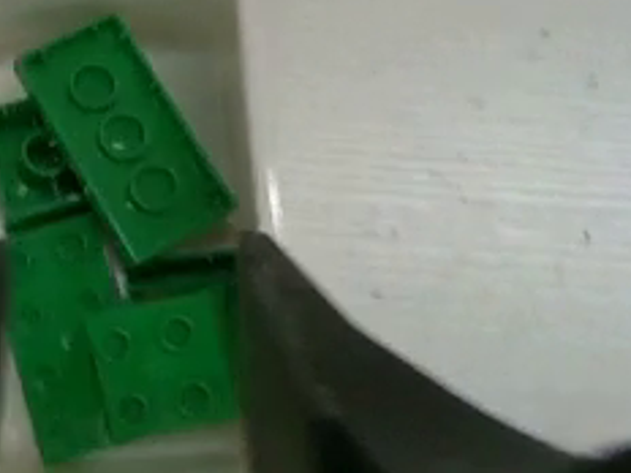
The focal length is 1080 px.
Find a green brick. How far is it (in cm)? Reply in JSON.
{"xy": [167, 379], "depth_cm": 26.0}
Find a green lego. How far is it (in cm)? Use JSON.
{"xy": [137, 156], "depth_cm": 28.5}
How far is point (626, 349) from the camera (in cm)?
28.9
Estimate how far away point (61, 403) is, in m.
0.27
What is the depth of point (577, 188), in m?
0.30
